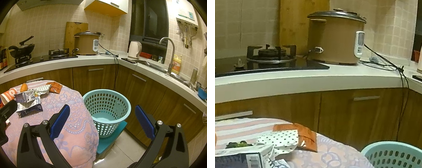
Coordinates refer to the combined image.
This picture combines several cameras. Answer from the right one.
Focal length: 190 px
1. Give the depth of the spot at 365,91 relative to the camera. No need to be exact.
70cm
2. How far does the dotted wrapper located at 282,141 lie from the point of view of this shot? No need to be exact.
34cm
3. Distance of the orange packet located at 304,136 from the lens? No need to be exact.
40cm
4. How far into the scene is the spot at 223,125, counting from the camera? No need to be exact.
42cm
